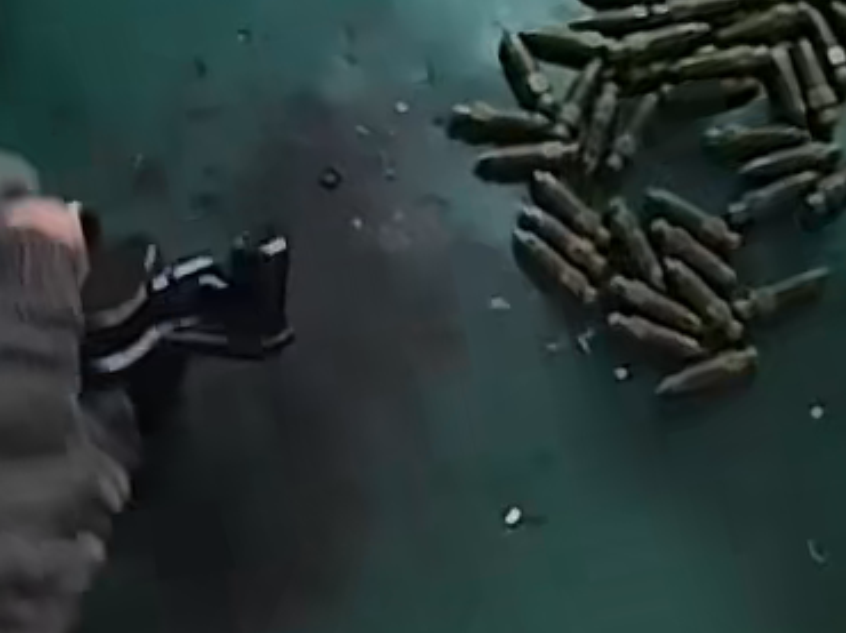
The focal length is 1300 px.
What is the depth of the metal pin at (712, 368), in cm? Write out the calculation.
Edge pixels: (658, 395), (758, 355)
True span ≈ 2.9 cm
Span in the image = sqrt((758 - 658)^2 + (395 - 355)^2) = 108 px
Distance = focal length * true span / span in the image = 1300 * 2.9 / 108 = 34.9 cm
